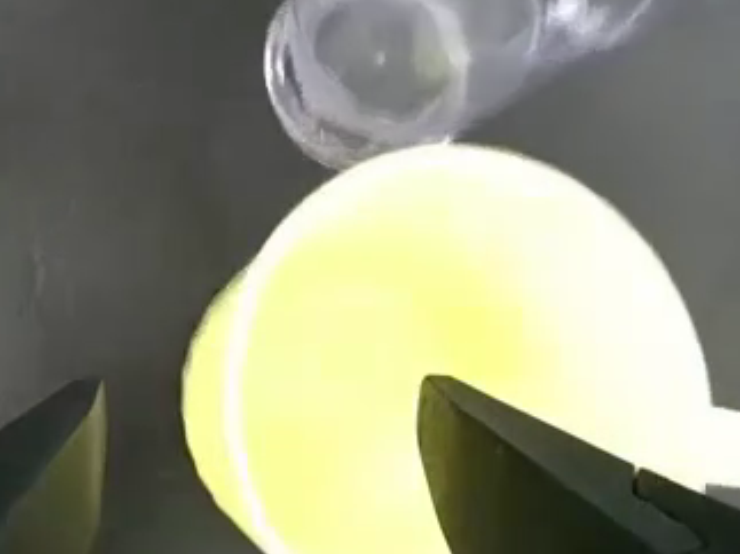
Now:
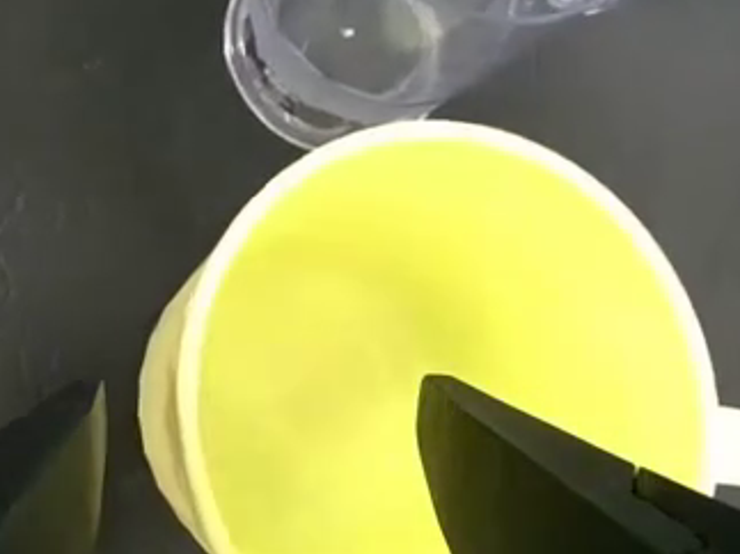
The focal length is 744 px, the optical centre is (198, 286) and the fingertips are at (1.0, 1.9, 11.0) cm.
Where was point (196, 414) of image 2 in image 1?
[239, 408]
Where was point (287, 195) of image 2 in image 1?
[318, 215]
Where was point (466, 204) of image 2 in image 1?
[482, 227]
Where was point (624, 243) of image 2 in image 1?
[632, 260]
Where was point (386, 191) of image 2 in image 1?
[409, 214]
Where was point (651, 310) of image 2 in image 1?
[659, 321]
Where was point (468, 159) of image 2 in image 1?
[486, 183]
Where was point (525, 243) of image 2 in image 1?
[536, 261]
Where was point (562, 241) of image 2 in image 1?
[569, 259]
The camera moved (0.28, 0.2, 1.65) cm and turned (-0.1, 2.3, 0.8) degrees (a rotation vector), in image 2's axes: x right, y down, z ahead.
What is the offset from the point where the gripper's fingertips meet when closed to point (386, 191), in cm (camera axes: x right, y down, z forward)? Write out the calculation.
Match in image 1: (409, 214)
Lens distortion: small
With the camera's turn undone = (409, 214) rotated by (0.1, -2.3, -0.8) degrees = (376, 211)
Parallax in y = 211 - 191 = 20 px
Pixels from centre = 211 - 286 = -75 px
Depth = (focal length · move down - pixels from centre · move ahead) / parallax = (744 · 0.2 - (-75) · 1.65) / 20 = (148.8 - (-123.75)) / 20 = 272.55 / 20 = 13.6 cm
Right of the camera = (x - centre x) · depth / focal length = (386 - 198) · 13.6 / 744 = 3.4 cm
Down from the camera = (y - centre y) · depth / focal length = (191 - 286) · 13.6 / 744 = -1.7 cm
Offset = (right, down, depth) - fingertips = (3.4, -1.7, 13.6) - (1.0, 1.9, 11.0) = (2.4, -3.6, 2.6) cm
Between the fingers? no
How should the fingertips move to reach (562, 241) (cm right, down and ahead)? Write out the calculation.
Match in image 1: (569, 259)
Lens distortion: small
With the camera's turn undone = (569, 259) rotated by (0.1, -2.3, -0.8) degrees = (532, 253)
Parallax in x = 532 - 562 = -30 px
Pixels from centre = 532 - 198 = 334 px
Depth = (focal length · move right - pixels from centre · move ahead) / parallax = (744 · 0.28 - 334 · 1.65) / (-30) = (208.32 - 551.1) / (-30) = -342.78 / (-30) = 11.4 cm
Right of the camera = (x - centre x) · depth / focal length = (562 - 198) · 11.4 / 744 = 5.6 cm
Down from the camera = (y - centre y) · depth / focal length = (241 - 286) · 11.4 / 744 = -0.7 cm
Offset = (right, down, depth) - fingertips = (5.6, -0.7, 11.4) - (1.0, 1.9, 11.0) = (4.6, -2.6, 0.4) cm
Between the fingers? no
